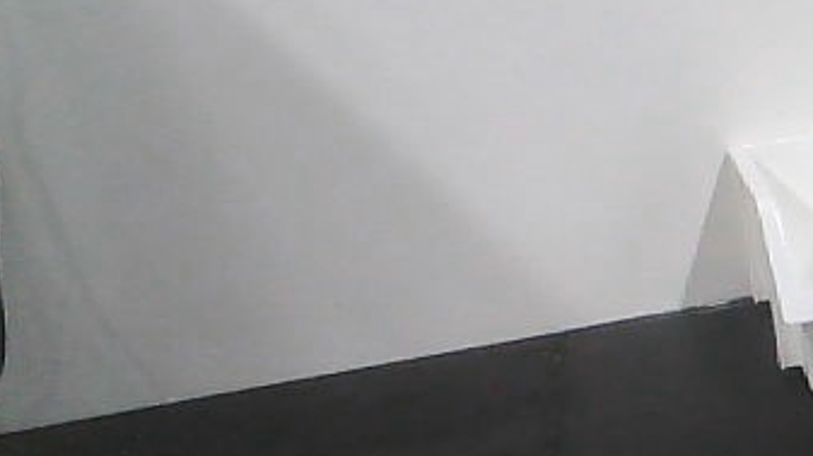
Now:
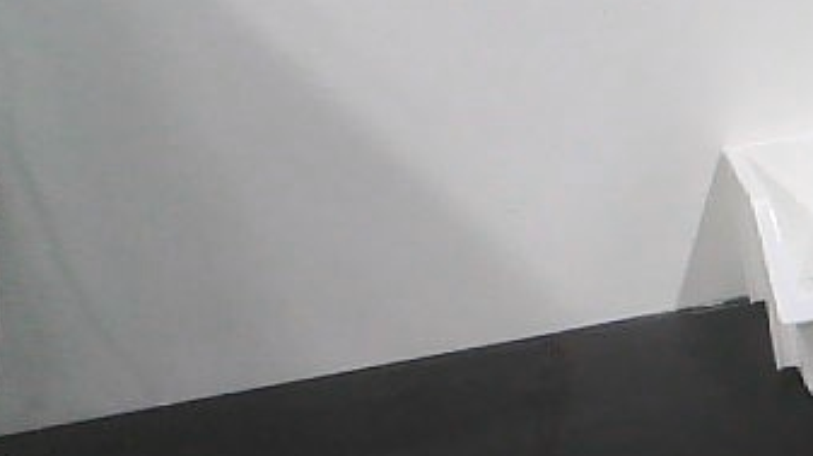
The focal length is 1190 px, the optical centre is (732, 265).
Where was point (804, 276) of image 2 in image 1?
[808, 275]
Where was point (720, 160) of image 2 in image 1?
[724, 160]
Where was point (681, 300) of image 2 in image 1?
[685, 299]
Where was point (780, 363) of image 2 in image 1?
[784, 362]
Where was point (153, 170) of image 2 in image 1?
[160, 169]
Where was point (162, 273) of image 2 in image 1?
[169, 272]
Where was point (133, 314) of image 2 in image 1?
[140, 313]
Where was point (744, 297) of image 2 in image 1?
[748, 297]
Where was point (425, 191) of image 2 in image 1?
[431, 191]
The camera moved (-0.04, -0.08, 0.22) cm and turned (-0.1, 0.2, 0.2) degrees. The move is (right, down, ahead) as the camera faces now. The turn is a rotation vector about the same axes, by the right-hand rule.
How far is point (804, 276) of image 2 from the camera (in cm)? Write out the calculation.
Same point in image 1: (808, 275)
Lens distortion: small
With the camera's turn undone = (808, 275) rotated by (0.1, -0.2, -0.2) degrees = (804, 273)
Shift in y = 273 - 276 = -3 px, too small to triangulate
Depth ≈ 83.7 cm
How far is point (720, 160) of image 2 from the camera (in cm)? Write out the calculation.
Same point in image 1: (724, 160)
Lens distortion: small
With the camera's turn undone = (724, 160) rotated by (0.1, -0.2, -0.2) degrees = (719, 158)
Shift in y = 158 - 160 = -2 px, too small to triangulate
Depth ≈ 85.4 cm
